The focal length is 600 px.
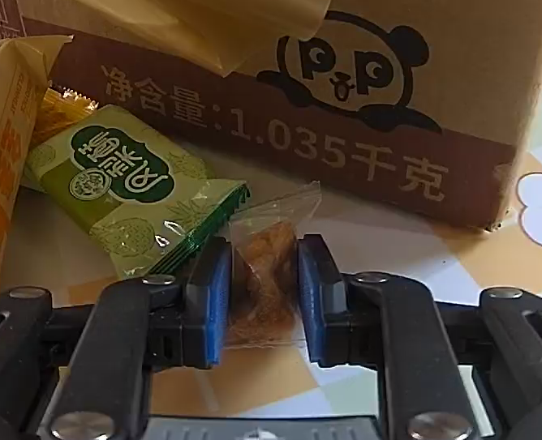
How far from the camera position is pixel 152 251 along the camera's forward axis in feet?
0.578

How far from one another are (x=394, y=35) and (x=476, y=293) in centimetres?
7.9

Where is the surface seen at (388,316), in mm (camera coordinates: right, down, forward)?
(17, 15, 88)

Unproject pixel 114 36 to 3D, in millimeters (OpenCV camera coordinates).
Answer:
(-57, -65, 206)

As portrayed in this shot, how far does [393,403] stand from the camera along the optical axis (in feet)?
0.218

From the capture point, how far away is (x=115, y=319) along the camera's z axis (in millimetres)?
84

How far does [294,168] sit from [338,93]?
3.9cm

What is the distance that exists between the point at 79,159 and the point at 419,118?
0.111 m

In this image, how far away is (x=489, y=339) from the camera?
8.4 centimetres

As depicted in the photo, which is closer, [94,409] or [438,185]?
[94,409]

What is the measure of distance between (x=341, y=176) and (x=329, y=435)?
0.143m

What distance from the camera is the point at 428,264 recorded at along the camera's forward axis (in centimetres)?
18.2

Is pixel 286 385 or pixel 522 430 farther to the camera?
pixel 286 385

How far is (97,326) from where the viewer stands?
0.268ft

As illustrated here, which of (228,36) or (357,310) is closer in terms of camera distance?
(357,310)

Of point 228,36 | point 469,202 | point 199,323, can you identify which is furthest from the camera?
point 469,202

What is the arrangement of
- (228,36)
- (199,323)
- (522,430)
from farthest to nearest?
1. (228,36)
2. (199,323)
3. (522,430)

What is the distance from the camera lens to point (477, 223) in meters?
0.184

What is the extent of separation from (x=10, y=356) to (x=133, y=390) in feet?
0.061

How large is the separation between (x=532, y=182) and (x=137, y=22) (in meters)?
0.153

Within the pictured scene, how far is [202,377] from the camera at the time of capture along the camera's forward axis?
0.158m

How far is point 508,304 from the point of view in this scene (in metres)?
0.087

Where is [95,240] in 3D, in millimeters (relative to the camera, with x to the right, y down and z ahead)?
(-53, 7, 179)
